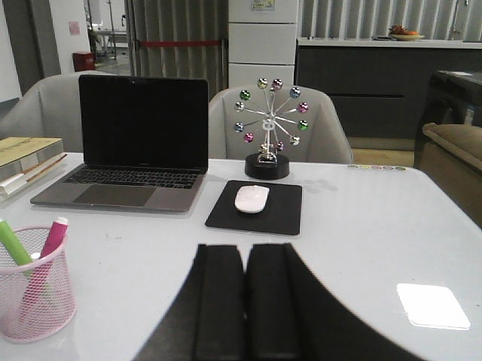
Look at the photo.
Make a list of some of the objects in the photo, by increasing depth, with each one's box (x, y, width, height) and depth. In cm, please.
1. pink mesh pen holder: [0, 227, 75, 116]; 40.0 cm
2. pink marker: [40, 217, 29, 41]; 41.2 cm
3. white sticky note: [397, 284, 74, 46]; 46.9 cm
4. black mouse pad: [205, 180, 97, 55]; 68.4 cm
5. white computer mouse: [235, 185, 35, 29]; 68.9 cm
6. book: [0, 137, 63, 44]; 76.3 cm
7. book: [0, 153, 67, 49]; 77.2 cm
8. colorful ball sculpture: [234, 78, 75, 87]; 81.6 cm
9. laptop: [31, 74, 178, 138]; 86.6 cm
10. beige chair: [209, 84, 143, 80]; 102.1 cm
11. beige chair: [0, 71, 107, 81]; 123.1 cm
12. brown cushion: [423, 123, 59, 48]; 141.5 cm
13. beige chair: [415, 123, 67, 105]; 145.8 cm

